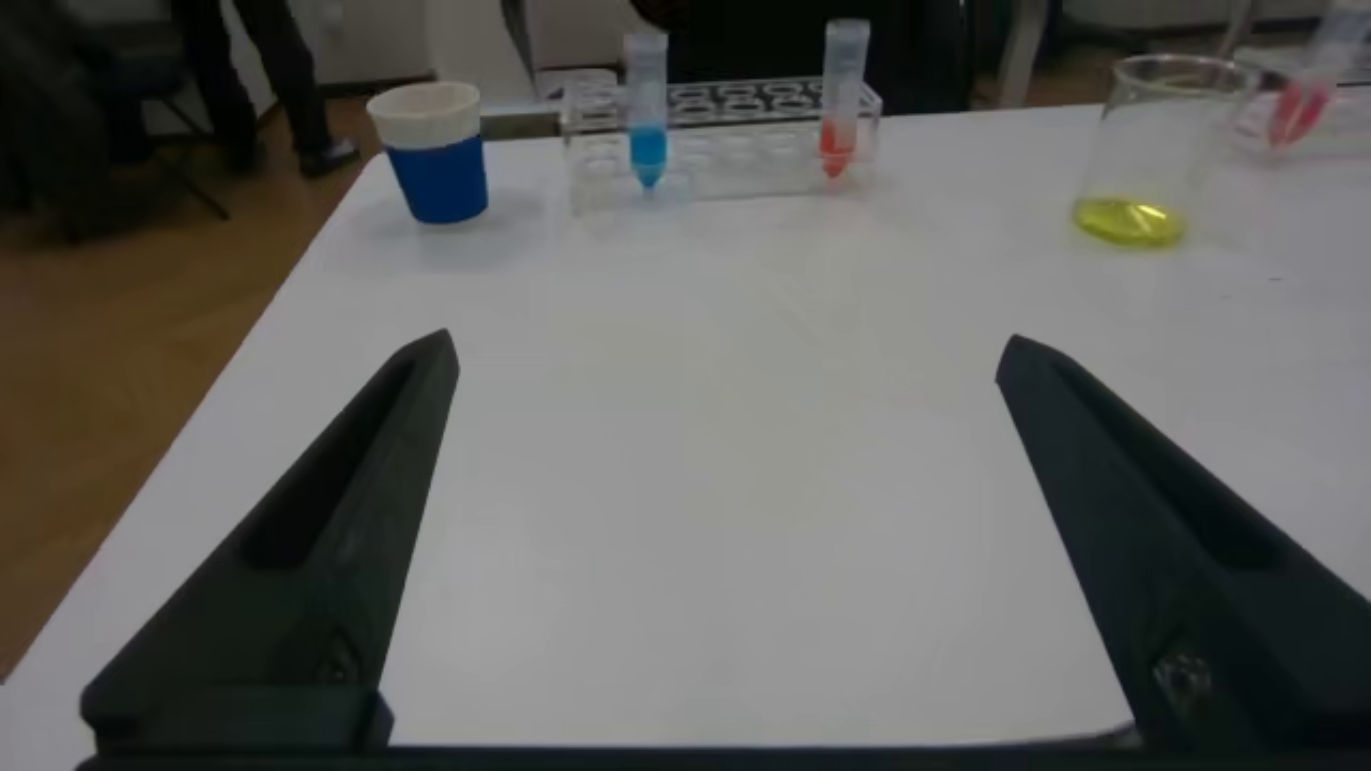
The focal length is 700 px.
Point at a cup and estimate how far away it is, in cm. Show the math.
Position in the image: (450, 191)
Endpoints: (421, 83), (433, 224)
Size in the image = √((433 - 421)² + (224 - 83)²) = 142 px
Physical size ≈ 10.6 cm
Depth = focal length × physical size / size in the image = 700 × 10.6 / 142 = 52.3 cm
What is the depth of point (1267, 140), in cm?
56.9
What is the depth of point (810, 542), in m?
0.30
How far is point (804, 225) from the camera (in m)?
0.51
